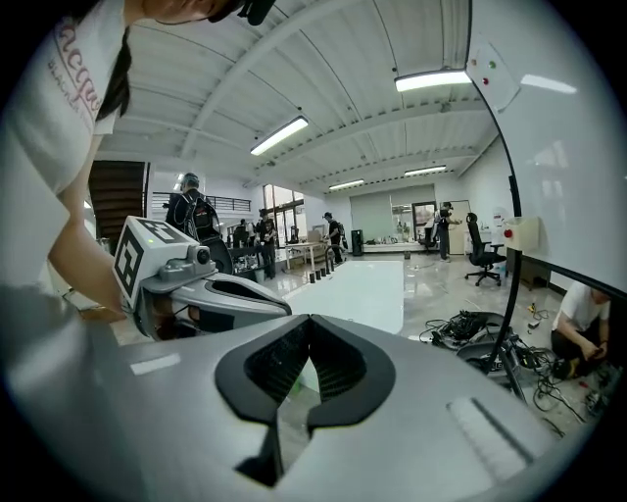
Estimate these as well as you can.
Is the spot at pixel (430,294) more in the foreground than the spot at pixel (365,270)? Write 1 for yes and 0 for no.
0

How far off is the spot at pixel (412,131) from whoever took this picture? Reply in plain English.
The camera is 2.14 metres from the spot at pixel (412,131).

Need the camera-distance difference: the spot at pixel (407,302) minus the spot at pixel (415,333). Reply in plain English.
I'd say 0.60 metres.

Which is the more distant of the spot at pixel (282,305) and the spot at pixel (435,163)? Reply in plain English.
The more distant is the spot at pixel (435,163).

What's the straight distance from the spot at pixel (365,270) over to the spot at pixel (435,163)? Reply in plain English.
Approximately 4.33 metres.

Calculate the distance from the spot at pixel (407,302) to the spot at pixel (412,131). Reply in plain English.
It comes to 3.17 metres.

